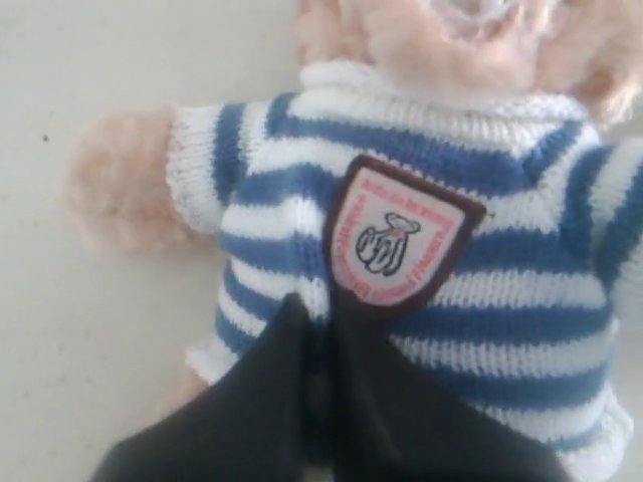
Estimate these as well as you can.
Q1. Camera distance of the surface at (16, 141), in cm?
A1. Around 19.9 cm.

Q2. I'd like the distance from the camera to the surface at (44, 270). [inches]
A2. Around 7.6 in.

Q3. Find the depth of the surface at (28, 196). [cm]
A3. Around 19.6 cm.

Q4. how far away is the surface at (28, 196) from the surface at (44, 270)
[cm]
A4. Around 3.0 cm.

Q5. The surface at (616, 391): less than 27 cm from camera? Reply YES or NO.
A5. YES.

